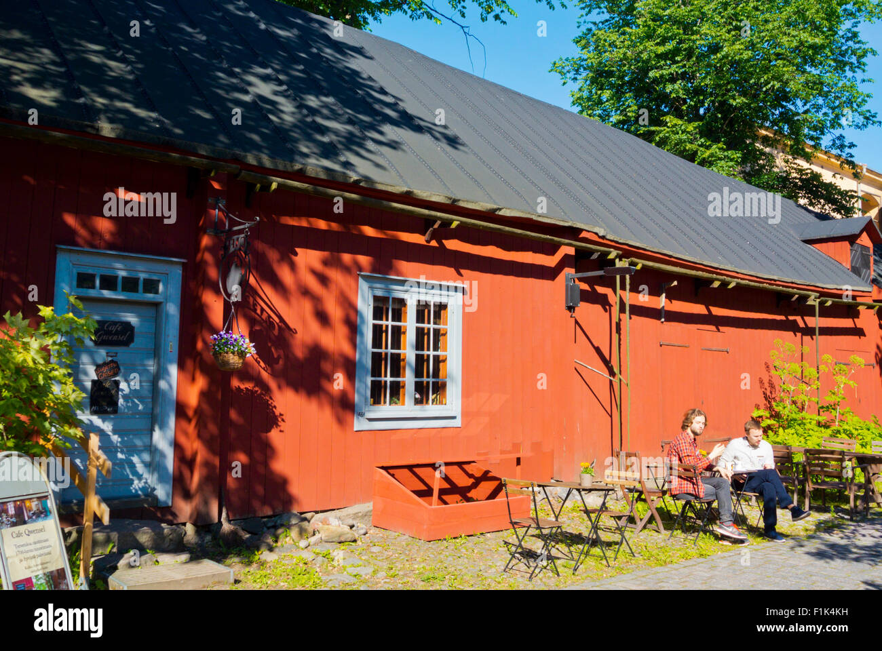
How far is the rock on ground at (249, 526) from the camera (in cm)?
753.1
